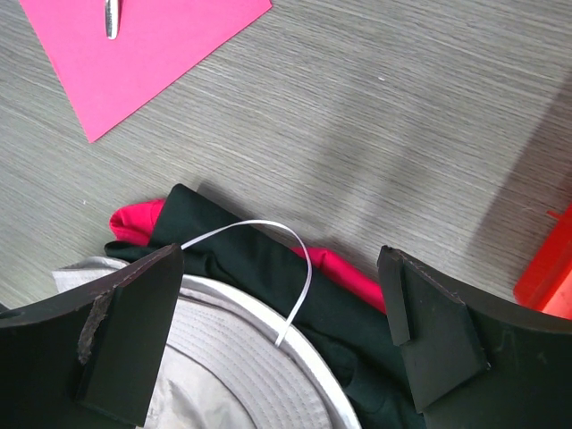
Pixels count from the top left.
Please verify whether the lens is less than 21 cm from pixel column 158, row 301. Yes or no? Yes.
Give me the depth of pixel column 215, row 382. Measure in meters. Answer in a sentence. In camera coordinates, pixel column 215, row 382 has a depth of 0.264 m.
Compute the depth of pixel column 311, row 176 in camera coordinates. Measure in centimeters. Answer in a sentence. Pixel column 311, row 176 has a depth from the camera of 26.1 cm.
